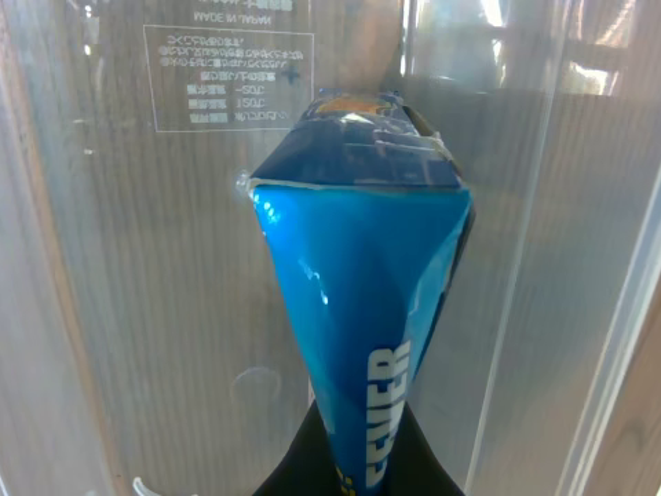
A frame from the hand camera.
[INFO] point [496, 148] distance from viewpoint: 7.6 inches.
[INFO] point [510, 383] distance from viewpoint: 10.2 inches.
[INFO] point [225, 378] distance from viewpoint: 7.2 inches.
[INFO] point [544, 284] distance from viewpoint: 9.4 inches.
[INFO] point [569, 210] distance from viewpoint: 8.8 inches.
